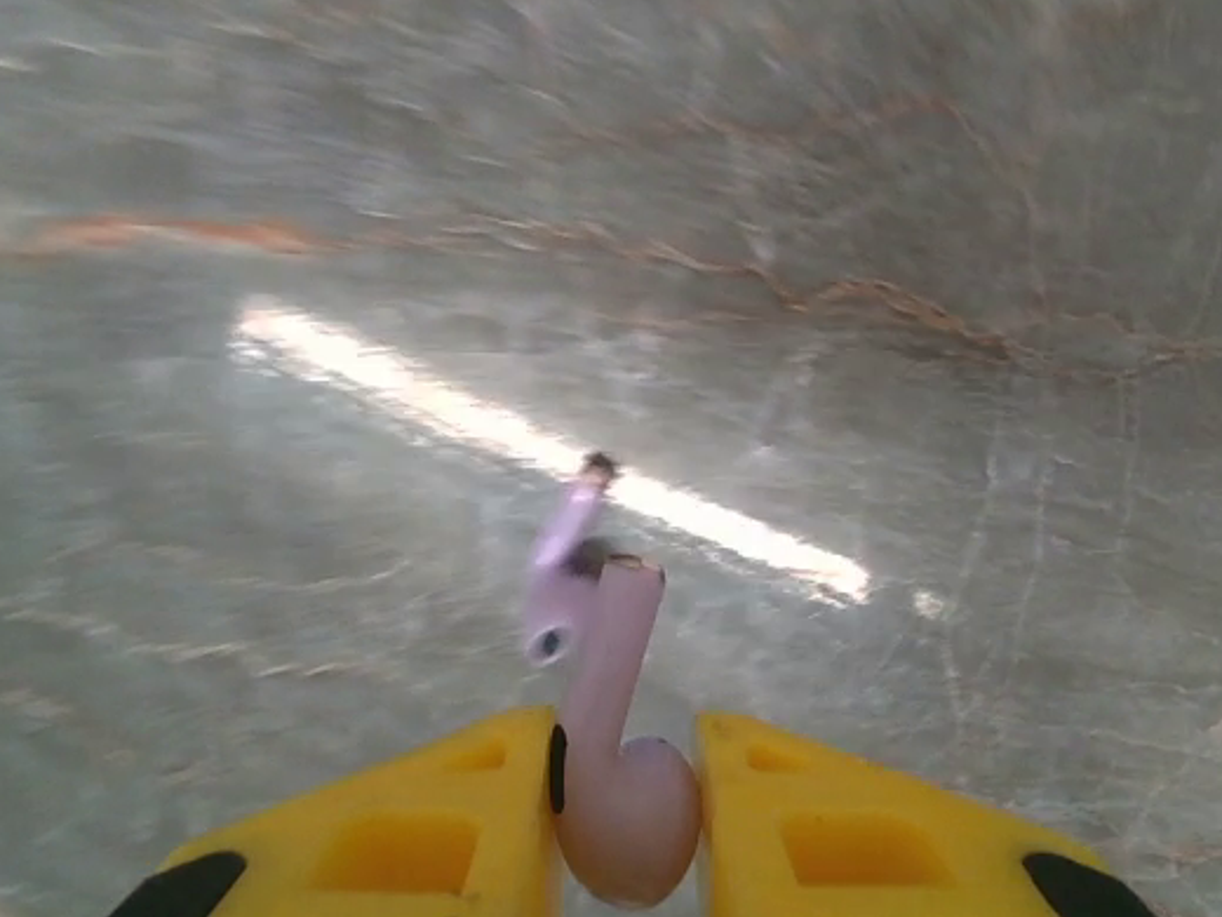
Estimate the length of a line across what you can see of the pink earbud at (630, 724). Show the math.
Actual size ~ 3.1 cm
Edge pixels: (626, 904), (634, 558)
Size in the image = sqrt((634 - 626)**2 + (904 - 558)**2) = 346 px
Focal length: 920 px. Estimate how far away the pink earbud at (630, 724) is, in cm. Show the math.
Depth = focal length * actual size / size in the image = 920 * 3.1 / 346 = 8.2 cm
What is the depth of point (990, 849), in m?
0.063
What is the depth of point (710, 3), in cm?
12.6
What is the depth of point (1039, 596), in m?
0.141
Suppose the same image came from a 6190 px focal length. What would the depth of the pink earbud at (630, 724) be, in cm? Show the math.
Depth = focal length * actual size / size in the image = 6190 * 3.1 / 346 = 55.5 cm
